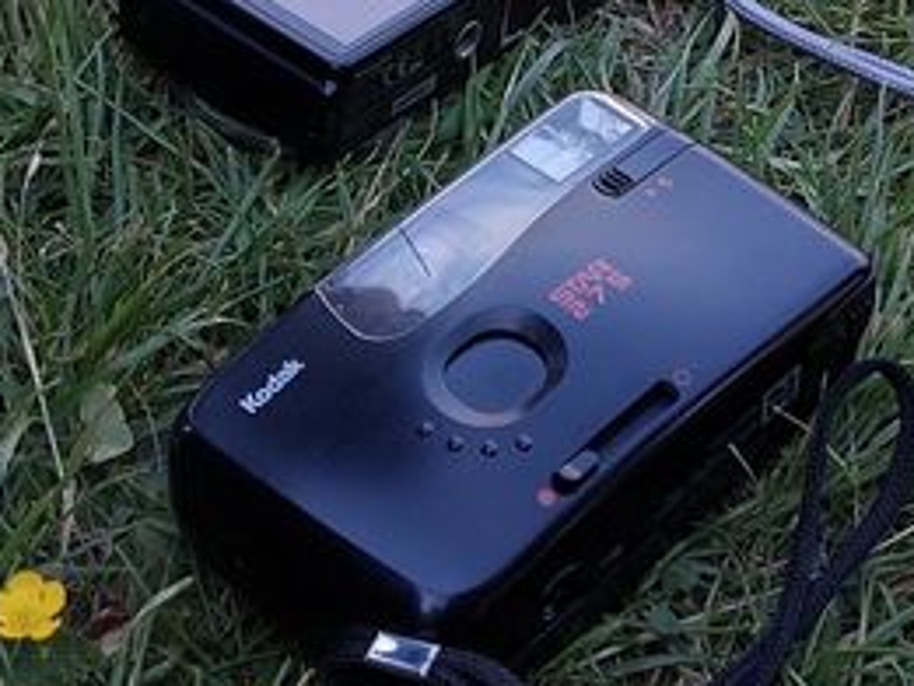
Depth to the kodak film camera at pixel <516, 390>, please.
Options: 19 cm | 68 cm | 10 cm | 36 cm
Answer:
68 cm
